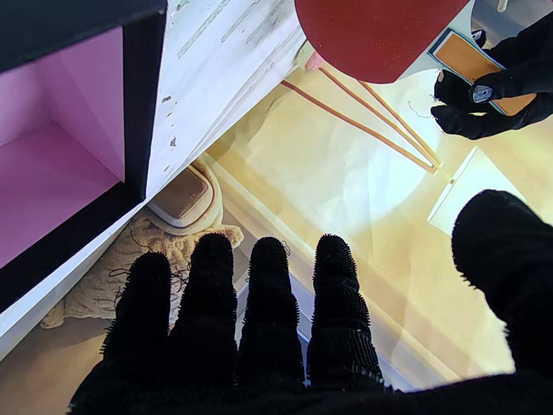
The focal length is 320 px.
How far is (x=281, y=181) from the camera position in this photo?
58.7 centimetres

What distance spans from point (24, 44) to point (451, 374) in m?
0.683

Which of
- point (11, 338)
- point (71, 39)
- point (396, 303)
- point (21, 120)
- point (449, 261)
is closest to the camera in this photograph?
point (71, 39)

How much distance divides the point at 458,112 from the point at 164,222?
0.441 meters

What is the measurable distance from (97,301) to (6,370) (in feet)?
0.501

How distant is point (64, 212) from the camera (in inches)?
6.47

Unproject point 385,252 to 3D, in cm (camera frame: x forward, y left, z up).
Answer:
(59.1, -20.0, -8.3)

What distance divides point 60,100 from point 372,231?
53.5 cm

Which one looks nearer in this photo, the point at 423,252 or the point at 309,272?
the point at 309,272

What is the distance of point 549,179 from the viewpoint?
0.736m

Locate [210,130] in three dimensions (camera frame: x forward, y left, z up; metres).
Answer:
(0.453, 0.096, 0.112)

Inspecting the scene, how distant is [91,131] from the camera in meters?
0.163

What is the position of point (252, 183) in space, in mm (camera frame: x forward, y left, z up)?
(575, 44, 44)

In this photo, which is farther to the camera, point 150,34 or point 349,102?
point 349,102

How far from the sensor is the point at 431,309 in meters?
0.579

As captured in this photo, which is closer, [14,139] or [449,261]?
[14,139]

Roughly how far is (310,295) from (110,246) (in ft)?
1.125

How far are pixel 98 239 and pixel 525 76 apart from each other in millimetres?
478

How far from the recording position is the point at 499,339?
59.5 cm

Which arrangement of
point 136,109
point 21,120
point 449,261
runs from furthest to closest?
1. point 449,261
2. point 21,120
3. point 136,109

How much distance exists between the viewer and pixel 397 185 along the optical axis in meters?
0.638

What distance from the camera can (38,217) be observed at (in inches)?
6.25

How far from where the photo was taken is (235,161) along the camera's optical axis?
0.581 meters
